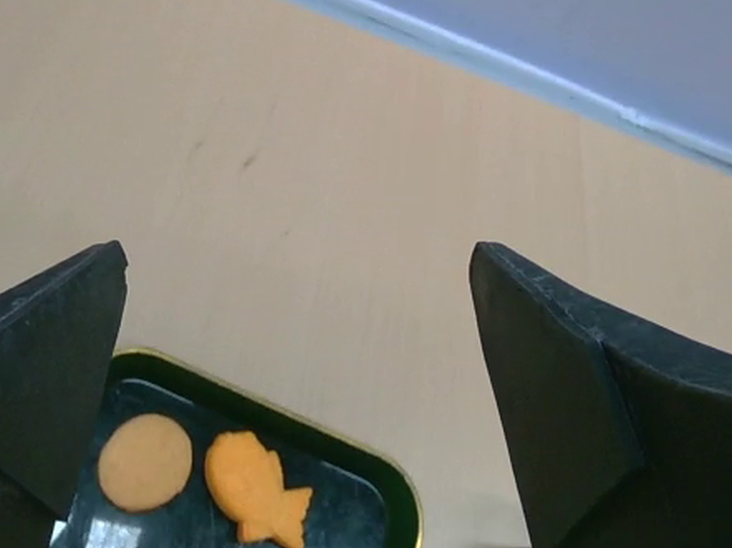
Which way should the gripper drift, right or left, to steer clear of the orange fish?
Right.

Of the right or left border of the picture, which does the orange fish sit nearer to?
Left.

